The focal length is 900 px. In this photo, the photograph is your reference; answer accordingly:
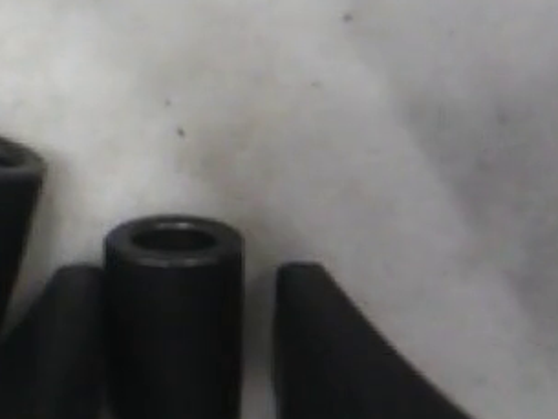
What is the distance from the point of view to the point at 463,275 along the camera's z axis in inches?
5.22

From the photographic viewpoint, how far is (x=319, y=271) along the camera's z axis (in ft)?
0.380

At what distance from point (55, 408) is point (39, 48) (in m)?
0.049

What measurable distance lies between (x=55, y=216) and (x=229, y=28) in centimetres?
3.4

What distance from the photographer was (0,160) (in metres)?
0.109

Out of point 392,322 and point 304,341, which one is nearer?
point 304,341

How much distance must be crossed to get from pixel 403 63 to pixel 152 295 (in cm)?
4.6

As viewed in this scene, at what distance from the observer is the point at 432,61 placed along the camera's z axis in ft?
0.401

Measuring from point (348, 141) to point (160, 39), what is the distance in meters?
0.029

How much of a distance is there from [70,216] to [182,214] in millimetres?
15

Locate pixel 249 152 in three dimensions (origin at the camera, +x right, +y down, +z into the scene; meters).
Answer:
(-0.004, -0.008, 0.122)

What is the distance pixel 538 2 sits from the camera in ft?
0.401

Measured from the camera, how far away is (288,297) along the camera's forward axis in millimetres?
110

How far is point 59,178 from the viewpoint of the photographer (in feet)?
0.387

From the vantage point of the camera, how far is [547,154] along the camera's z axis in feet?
0.424

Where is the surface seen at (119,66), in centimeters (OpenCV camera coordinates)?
(-2.1, -1.8, 11.5)

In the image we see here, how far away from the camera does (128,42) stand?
0.374 feet

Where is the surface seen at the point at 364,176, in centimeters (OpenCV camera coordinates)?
(1.2, -0.5, 12.6)

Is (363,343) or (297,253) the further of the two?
(297,253)

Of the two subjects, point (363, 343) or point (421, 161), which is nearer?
point (363, 343)

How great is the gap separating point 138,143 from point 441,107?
42 millimetres
